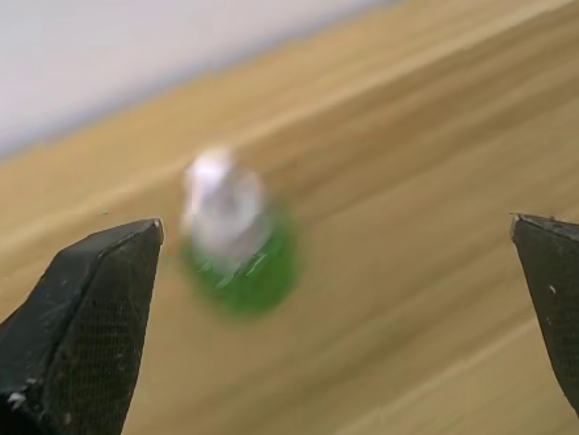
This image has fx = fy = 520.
- measured depth of pixel (360, 188): 22.4 cm
- depth of pixel (548, 341): 9.0 cm
- depth reading for pixel (552, 175): 21.6 cm
- lens-to-pixel (563, 381) distance: 8.4 cm
